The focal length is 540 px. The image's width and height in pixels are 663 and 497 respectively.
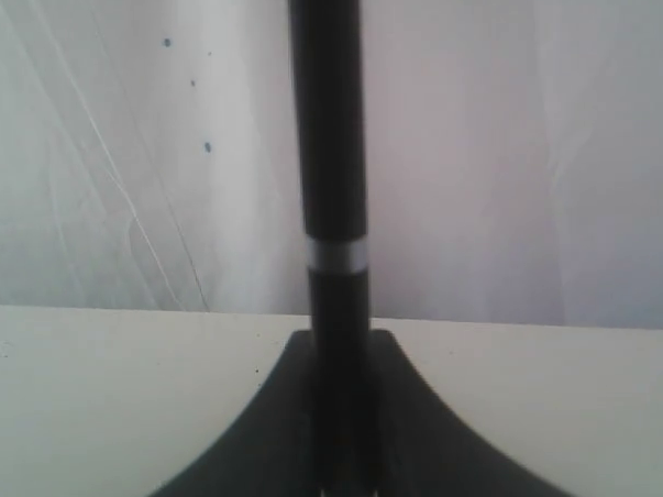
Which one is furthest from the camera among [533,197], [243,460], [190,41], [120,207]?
[120,207]

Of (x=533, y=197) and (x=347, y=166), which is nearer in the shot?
(x=347, y=166)

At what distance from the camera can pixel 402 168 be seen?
1.601 ft

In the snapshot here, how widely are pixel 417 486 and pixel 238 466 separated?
2.3cm

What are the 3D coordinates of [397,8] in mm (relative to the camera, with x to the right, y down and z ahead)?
(51, -186, 414)

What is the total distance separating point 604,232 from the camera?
0.458 meters

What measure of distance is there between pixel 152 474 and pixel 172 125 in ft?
1.109

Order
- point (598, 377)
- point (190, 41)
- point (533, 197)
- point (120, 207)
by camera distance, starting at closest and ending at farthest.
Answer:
point (598, 377)
point (533, 197)
point (190, 41)
point (120, 207)

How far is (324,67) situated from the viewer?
77 millimetres

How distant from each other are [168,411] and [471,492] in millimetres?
417

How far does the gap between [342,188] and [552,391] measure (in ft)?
1.098

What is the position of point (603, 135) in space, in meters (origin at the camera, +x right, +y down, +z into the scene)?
(0.209, -0.087, 0.417)

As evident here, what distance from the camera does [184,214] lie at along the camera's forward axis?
621 millimetres

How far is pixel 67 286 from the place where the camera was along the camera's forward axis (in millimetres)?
783

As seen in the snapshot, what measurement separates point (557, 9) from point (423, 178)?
169 millimetres

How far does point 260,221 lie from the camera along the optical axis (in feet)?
1.895

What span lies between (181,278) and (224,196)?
154 mm

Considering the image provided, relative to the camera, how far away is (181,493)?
0.066 meters

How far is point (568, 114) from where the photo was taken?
416 millimetres

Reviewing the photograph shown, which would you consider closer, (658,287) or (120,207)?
(658,287)

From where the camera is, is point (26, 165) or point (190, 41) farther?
point (26, 165)

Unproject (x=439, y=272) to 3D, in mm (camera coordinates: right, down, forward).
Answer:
(106, 23, 534)

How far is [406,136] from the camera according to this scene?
0.471 m
